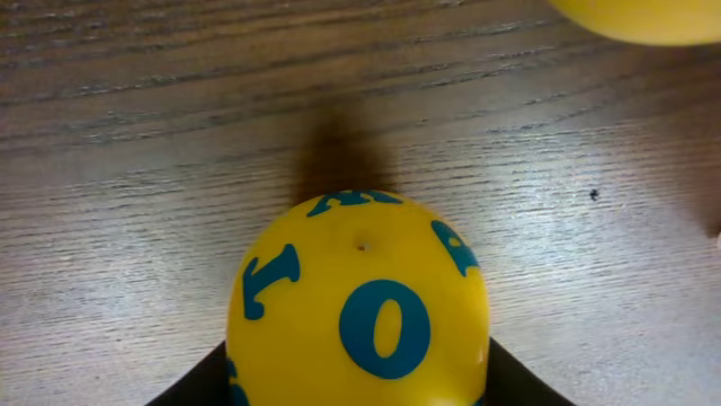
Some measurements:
Between point (24, 218) and point (263, 300), the object deeper in the scene is point (24, 218).
Point (257, 282) sits 7 centimeters from the camera.
Between point (528, 45) and point (254, 279), the one closer to the camera is point (254, 279).
The distance of point (254, 279) from point (528, 45) is about 9 centimeters.
The real-world distance between point (257, 282) and point (270, 115) is approximately 4 centimeters.
The distance between the lens and point (270, 115) is 9 centimeters.
The camera sees point (454, 239) at a depth of 8 centimeters.
